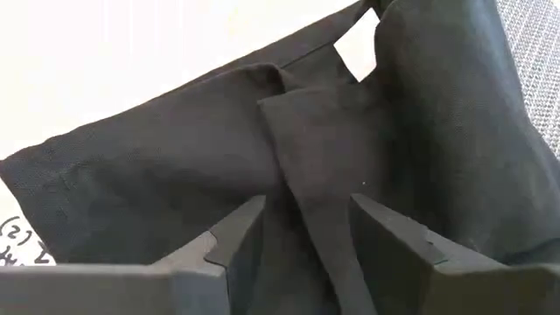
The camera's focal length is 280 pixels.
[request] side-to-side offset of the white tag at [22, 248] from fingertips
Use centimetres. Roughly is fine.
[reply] left: 10
